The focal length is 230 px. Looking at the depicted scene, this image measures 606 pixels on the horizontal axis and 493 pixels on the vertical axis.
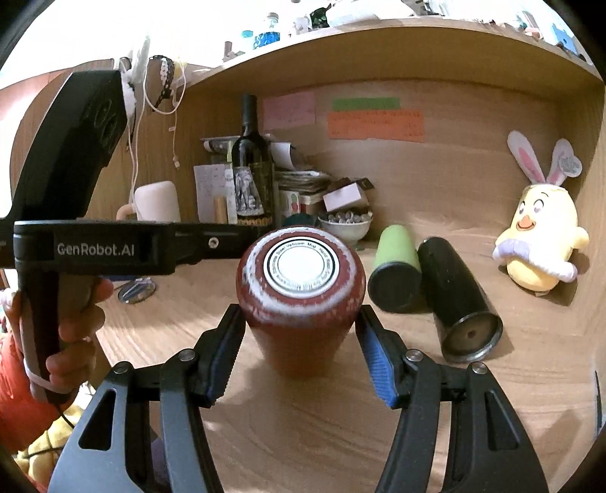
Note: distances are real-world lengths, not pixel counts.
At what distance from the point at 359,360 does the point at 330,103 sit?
1.619 feet

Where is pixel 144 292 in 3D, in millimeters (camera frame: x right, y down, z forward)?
(-242, 64, 305)

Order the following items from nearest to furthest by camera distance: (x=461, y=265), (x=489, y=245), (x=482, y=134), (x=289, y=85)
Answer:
1. (x=461, y=265)
2. (x=482, y=134)
3. (x=489, y=245)
4. (x=289, y=85)

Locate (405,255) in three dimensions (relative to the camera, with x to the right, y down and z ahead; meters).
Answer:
(0.123, 0.004, 0.251)

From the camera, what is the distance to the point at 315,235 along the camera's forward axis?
107 mm

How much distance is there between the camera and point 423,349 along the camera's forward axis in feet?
0.640

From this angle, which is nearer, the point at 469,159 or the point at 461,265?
the point at 461,265

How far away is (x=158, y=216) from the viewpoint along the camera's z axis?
0.351m

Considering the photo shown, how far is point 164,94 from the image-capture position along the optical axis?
33.9 cm

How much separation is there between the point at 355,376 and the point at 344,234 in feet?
0.948

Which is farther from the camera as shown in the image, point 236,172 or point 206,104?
point 206,104

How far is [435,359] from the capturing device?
179 millimetres

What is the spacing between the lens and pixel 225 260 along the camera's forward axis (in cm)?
41.6

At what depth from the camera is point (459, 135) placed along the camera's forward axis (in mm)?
327

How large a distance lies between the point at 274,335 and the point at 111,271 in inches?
2.76

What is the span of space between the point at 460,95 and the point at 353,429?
53.1 centimetres

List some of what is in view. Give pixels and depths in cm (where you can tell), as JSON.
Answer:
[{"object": "chick plush", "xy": [539, 242]}, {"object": "green tumbler", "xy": [395, 265], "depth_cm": 23.6}, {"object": "red cup", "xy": [300, 300], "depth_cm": 8.8}, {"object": "black tumbler", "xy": [458, 291], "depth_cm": 18.3}, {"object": "desk", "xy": [536, 373]}]

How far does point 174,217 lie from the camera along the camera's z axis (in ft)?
1.240
